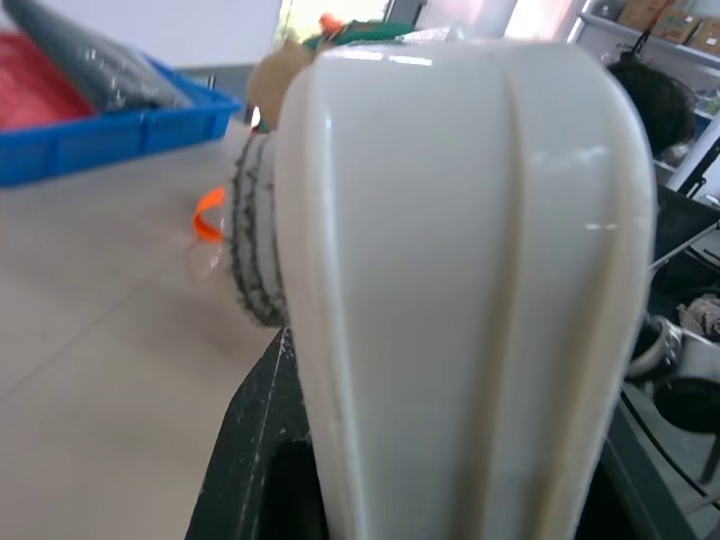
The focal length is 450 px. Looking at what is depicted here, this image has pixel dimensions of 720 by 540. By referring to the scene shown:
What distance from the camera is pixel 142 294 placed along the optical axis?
372mm

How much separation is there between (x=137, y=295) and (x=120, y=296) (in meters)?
0.013

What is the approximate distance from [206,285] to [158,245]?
7.3cm

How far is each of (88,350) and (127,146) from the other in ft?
0.995

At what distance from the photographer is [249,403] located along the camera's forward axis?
66 mm

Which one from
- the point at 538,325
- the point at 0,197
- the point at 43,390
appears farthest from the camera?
the point at 0,197

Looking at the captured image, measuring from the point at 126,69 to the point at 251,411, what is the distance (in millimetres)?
601

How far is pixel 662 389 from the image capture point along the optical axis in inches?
14.30

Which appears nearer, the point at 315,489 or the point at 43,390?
the point at 315,489

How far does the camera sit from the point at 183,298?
0.385m

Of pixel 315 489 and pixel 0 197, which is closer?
pixel 315 489

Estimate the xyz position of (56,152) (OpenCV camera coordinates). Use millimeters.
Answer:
(-303, -120, 438)

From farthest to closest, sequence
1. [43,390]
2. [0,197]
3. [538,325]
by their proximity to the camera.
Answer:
1. [0,197]
2. [43,390]
3. [538,325]

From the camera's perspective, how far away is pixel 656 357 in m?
0.363

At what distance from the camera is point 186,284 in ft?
1.316

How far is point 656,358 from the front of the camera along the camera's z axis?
1.191 feet

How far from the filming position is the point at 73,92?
508 millimetres

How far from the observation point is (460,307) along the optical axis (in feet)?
0.189

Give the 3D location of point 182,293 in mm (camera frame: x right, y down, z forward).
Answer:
(-156, 19, 389)

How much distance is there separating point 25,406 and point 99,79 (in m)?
0.394

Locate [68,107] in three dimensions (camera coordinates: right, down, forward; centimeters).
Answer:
(-33.7, -19.0, 50.6)
